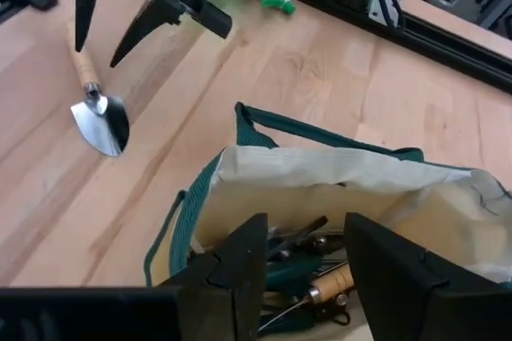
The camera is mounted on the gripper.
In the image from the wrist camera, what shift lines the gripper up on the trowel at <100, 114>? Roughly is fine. Shift it 19 cm left and 0 cm up.
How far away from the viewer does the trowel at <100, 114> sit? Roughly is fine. 31 cm, roughly.
